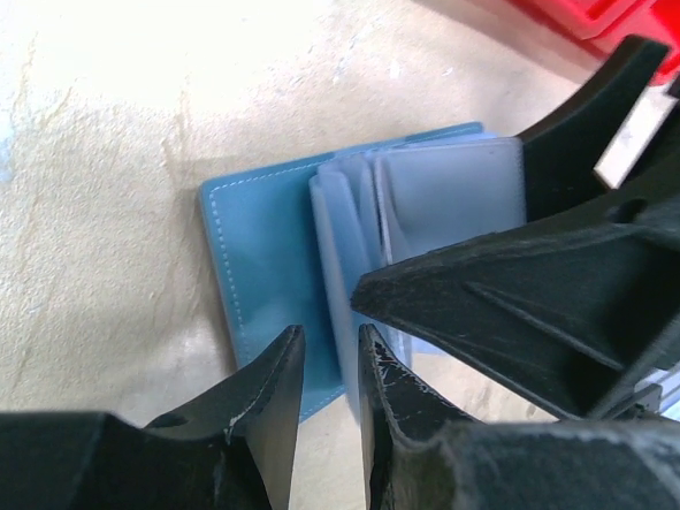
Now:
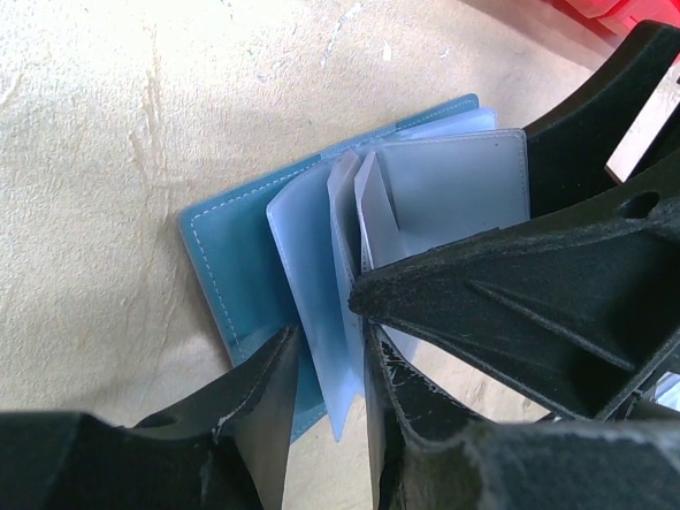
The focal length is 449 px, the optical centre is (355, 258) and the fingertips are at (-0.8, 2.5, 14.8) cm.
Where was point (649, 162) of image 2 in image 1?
[639, 171]
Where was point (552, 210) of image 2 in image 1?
[546, 215]
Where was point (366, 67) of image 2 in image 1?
[375, 83]
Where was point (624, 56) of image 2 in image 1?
[611, 68]
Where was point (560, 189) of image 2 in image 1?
[552, 193]
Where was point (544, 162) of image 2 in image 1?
[537, 168]
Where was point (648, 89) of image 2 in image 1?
[633, 98]
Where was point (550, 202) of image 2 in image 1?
[544, 208]
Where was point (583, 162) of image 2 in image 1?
[574, 168]
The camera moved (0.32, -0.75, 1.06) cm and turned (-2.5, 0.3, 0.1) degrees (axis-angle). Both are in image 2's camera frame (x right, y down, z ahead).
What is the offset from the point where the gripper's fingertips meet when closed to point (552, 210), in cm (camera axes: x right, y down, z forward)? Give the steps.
Same point in image 1: (546, 215)
Lens distortion: small
Corrected for the turn = (546, 215) rotated by (2.5, -0.3, -0.1) degrees = (544, 195)
Disparity in y = 195 - 210 = -15 px
Pixels from centre = 195 - 258 = -63 px
Depth = (focal length * move down - pixels from centre * move ahead) / disparity = (449 * (-0.75) - (-63) * 1.06) / (-15) = (-336.75 - (-66.78)) / (-15) = -269.97 / (-15) = 18.0 cm
Right of the camera = (x - centre x) * depth / focal length = (552 - 355) * 18.0 / 449 = 7.9 cm
Down from the camera = (y - centre y) * depth / focal length = (210 - 258) * 18.0 / 449 = -1.9 cm
From the fingertips = (right, down, depth) - fingertips = (7.9, -1.9, 18.0) - (-0.8, 2.5, 14.8) = (8.7, -4.4, 3.2) cm
Is that point where the fingertips would close? no
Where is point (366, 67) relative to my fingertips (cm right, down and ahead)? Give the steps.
Same point in image 1: (375, 83)
Lens distortion: small
Corrected for the turn = (375, 83) rotated by (2.5, -0.3, -0.1) degrees = (373, 60)
Disparity in x = 373 - 366 = 7 px, too small to triangulate
Depth ≈ 17.8 cm
Right of the camera = (x - centre x) * depth / focal length = (366 - 355) * 17.8 / 449 = 0.4 cm
Down from the camera = (y - centre y) * depth / focal length = (67 - 258) * 17.8 / 449 = -7.6 cm
From the fingertips = (right, down, depth) - fingertips = (0.4, -7.6, 17.8) - (-0.8, 2.5, 14.8) = (1.2, -10.1, 3.0) cm
Is that point where the fingertips would close? no
